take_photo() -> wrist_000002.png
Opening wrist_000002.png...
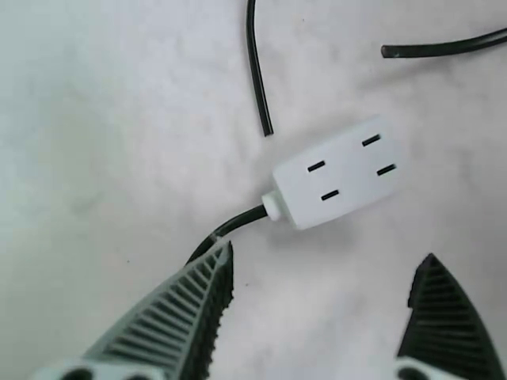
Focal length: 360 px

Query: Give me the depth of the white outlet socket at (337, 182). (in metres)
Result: 0.129m.
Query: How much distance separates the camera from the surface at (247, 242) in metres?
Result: 0.153m.
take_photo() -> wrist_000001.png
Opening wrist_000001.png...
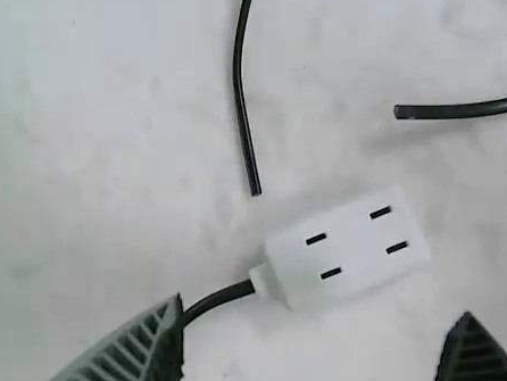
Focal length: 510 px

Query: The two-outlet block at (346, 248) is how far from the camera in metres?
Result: 0.164m.
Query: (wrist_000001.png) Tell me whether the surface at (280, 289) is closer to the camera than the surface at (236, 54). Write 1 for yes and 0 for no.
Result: 1
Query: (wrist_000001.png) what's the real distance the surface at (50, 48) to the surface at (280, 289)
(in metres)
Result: 0.133m.
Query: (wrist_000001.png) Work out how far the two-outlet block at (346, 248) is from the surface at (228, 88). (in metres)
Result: 0.075m.
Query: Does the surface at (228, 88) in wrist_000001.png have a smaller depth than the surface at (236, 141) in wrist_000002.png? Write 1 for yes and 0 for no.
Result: 0
